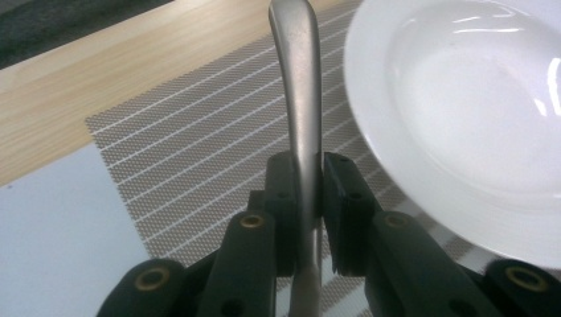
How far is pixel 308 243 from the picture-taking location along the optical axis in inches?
3.69

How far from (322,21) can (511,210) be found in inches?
6.84

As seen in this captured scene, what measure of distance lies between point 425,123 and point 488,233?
7.6 centimetres

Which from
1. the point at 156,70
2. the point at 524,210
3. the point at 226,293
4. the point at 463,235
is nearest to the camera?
the point at 226,293

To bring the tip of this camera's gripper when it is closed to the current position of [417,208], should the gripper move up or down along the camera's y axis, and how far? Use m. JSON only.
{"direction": "down", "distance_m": 0.023}

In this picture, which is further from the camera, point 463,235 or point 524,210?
point 524,210

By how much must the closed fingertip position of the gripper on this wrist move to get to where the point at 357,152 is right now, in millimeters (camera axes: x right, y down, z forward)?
(40, -11, 71)

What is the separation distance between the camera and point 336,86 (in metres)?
0.199

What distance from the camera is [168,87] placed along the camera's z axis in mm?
190

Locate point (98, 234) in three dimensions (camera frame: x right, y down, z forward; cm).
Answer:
(-10.0, 4.2, 15.7)

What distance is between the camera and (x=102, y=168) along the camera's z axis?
0.556ft

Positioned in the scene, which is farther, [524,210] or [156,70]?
[156,70]

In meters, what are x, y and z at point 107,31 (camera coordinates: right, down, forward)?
(-0.124, -0.092, 0.204)

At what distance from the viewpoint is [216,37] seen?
0.207m

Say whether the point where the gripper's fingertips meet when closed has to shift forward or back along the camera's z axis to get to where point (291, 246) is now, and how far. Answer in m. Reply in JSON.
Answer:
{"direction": "back", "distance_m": 0.038}

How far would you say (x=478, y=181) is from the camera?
0.174 m

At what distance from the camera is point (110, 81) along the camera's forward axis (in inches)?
7.47

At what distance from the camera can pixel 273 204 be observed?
7.6cm

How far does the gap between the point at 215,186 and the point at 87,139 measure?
8.4 centimetres

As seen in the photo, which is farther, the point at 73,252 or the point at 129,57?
the point at 129,57

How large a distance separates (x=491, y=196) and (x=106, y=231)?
220 millimetres

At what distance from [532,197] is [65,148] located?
28.1 cm

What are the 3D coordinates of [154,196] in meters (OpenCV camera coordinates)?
(-0.073, 0.022, 0.166)

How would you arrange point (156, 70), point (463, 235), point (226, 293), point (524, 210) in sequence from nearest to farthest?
1. point (226, 293)
2. point (463, 235)
3. point (524, 210)
4. point (156, 70)

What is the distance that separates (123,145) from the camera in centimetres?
17.5

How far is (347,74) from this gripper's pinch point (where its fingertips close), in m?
0.079

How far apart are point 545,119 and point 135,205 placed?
27.3 centimetres
